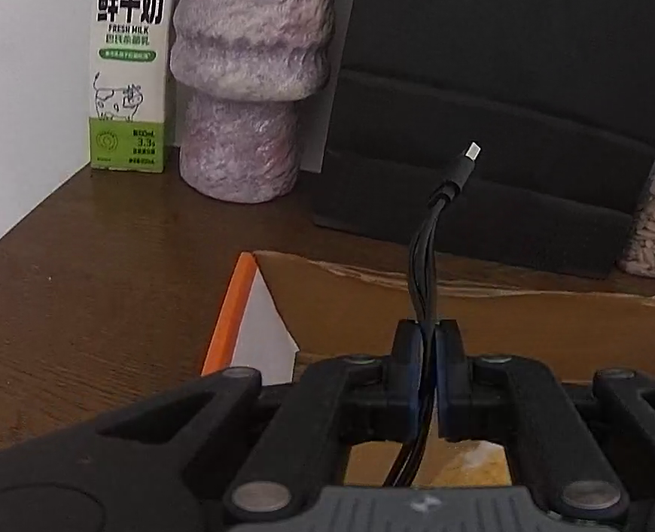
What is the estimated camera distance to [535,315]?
0.297 m

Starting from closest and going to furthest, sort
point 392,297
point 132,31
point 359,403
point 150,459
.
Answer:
1. point 150,459
2. point 359,403
3. point 392,297
4. point 132,31

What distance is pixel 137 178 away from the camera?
0.482 m

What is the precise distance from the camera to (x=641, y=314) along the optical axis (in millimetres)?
294

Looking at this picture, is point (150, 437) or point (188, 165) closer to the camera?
point (150, 437)

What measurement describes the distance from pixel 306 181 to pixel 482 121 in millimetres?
180

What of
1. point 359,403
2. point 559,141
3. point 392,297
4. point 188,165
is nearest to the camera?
point 359,403

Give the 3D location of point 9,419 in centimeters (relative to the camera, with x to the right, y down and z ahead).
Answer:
(-17.0, 8.4, 25.6)

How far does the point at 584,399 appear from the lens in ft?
0.295

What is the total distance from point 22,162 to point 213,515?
0.693 metres

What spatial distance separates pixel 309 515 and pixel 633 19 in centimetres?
39.8

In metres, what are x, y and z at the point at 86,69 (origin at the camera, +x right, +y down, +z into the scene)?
(-0.270, -0.200, 0.546)

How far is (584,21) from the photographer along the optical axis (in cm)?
33.9

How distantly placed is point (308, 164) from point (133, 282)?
21.0 centimetres

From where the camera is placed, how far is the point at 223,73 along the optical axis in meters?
0.391

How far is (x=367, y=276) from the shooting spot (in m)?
0.289

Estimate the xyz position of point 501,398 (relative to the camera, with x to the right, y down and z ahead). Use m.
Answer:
(0.030, 0.024, 0.095)

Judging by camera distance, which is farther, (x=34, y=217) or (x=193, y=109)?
(x=193, y=109)

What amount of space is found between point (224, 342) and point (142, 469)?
0.159 meters

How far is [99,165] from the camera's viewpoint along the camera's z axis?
0.483 metres

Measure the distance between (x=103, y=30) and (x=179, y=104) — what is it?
0.316 ft

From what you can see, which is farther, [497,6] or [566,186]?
[566,186]

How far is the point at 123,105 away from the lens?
1.486 feet
